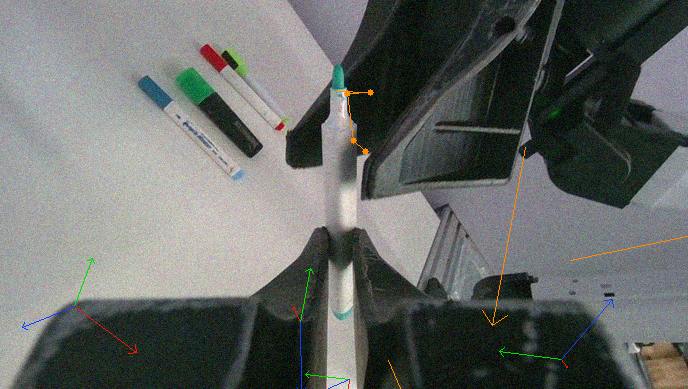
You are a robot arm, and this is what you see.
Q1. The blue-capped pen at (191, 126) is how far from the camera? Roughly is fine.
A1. around 32 cm

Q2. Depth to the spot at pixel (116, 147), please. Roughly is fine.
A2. around 27 cm

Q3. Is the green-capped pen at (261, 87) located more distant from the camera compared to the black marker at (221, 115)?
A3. yes

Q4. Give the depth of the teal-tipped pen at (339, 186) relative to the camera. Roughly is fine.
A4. around 13 cm

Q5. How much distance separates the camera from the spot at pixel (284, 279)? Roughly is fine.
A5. around 9 cm

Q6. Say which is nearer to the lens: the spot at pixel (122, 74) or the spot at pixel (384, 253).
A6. the spot at pixel (122, 74)

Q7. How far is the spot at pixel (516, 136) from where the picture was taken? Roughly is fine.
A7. around 15 cm

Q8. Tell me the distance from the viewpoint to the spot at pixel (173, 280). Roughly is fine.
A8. around 26 cm

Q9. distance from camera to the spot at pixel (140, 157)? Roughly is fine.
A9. around 28 cm

